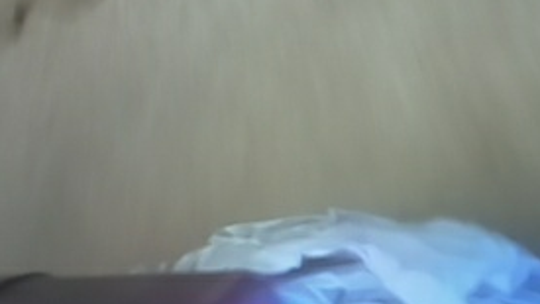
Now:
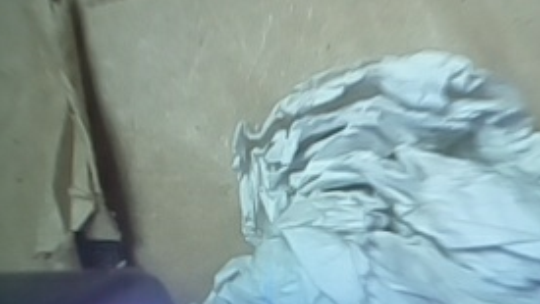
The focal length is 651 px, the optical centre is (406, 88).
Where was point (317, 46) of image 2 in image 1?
[233, 135]
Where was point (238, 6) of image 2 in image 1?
[106, 73]
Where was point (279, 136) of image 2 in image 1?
out of view
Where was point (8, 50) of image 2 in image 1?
out of view
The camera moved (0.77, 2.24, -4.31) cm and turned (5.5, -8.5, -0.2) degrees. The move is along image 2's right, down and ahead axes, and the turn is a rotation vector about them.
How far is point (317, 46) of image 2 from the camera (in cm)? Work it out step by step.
Match in image 1: (233, 135)
Lens distortion: small
With the camera's turn undone = (233, 135) rotated by (-5.5, 8.5, 0.2) degrees = (332, 196)
Parallax in y = 196 - 46 = 150 px
Pixels from centre = 196 - 88 = 108 px
Depth = (focal length × move down - pixels from centre × move ahead) / parallax = (651 × 2.24 - 108 × (-4.31)) / 150 = (1458.24 - (-465.48)) / 150 = 1923.72 / 150 = 12.8 cm
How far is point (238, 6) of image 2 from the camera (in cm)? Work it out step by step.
Match in image 1: (106, 73)
Lens distortion: small
With the camera's turn undone = (106, 73) rotated by (-5.5, 8.5, 0.2) degrees = (216, 134)
Parallax in y = 134 - 6 = 128 px
Pixels from centre = 134 - 88 = 46 px
Depth = (focal length × move down - pixels from centre × move ahead) / parallax = (651 × 2.24 - 46 × (-4.31)) / 128 = (1458.24 - (-198.26)) / 128 = 1656.5 / 128 = 12.9 cm
